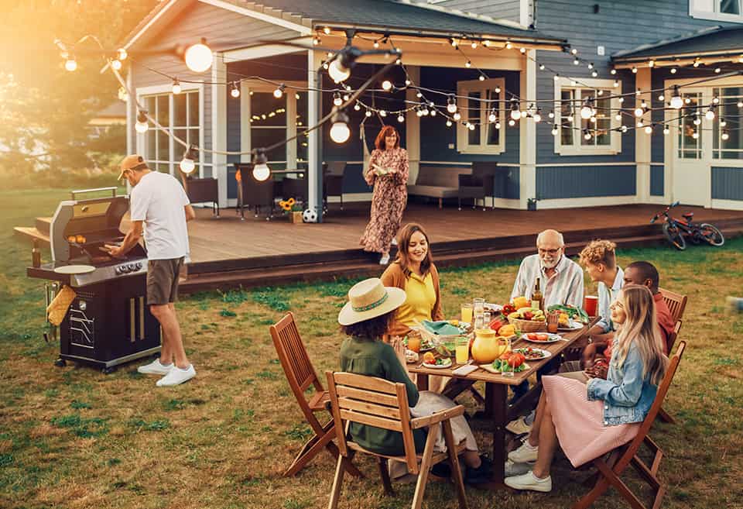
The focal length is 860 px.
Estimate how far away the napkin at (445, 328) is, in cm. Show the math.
Endpoints: (424, 328), (461, 328)
Actual size ≈ 20.6 cm
Size in the image = 461 − 424 = 37 px
Distance = focal length × actual size / size in the image = 860 × 20.6 / 37 = 478.8 cm
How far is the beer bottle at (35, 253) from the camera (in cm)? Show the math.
Endpoints: (35, 240), (37, 267)
Actual size ≈ 23.8 cm
Size in the image = √((37 − 35)² + (267 − 240)²) = 27 px
Distance = focal length × actual size / size in the image = 860 × 23.8 / 27 = 758.1 cm
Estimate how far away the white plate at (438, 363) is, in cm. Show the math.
Endpoints: (421, 362), (452, 362)
Actual size ≈ 15.8 cm
Size in the image = 452 − 421 = 31 px
Distance = focal length × actual size / size in the image = 860 × 15.8 / 31 = 438.3 cm
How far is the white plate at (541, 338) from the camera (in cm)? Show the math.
Endpoints: (521, 338), (561, 338)
Actual size ≈ 22.8 cm
Size in the image = 561 − 521 = 40 px
Distance = focal length × actual size / size in the image = 860 × 22.8 / 40 = 490.2 cm
